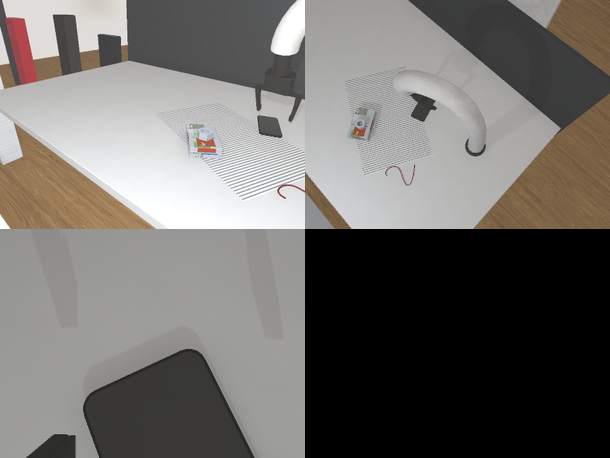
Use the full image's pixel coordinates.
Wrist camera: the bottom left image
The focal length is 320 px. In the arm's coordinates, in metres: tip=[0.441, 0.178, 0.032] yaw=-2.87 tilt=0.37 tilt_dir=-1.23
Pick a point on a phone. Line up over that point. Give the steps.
Phone: pixel (174, 441)
Spot straight below the gripper: (197, 450)
Error right in the image ~ -0.012 m
Error up in the image ~ 0.003 m
Image right, in the arm's axes = (cos(yaw), sin(yaw)) = (cos(-2.87), sin(-2.87)) = (-0.963, -0.268)
Image up, in the arm's axes = (-sin(yaw), cos(yaw)) = (0.268, -0.963)
Move = error right * image right + error up * image up = -0.012 * (-0.963, -0.268) + 0.003 * (0.268, -0.963) = (0.012, 0.000) m
Target = tip + move = (0.441, 0.178) + (0.012, 0.000) = (0.453, 0.178) m
Distance to move = sqrt(0.012**2 + 0.000**2) = 0.012 m
Lined up already (within 0.02 m)? 0.012 < 0.02, so yes
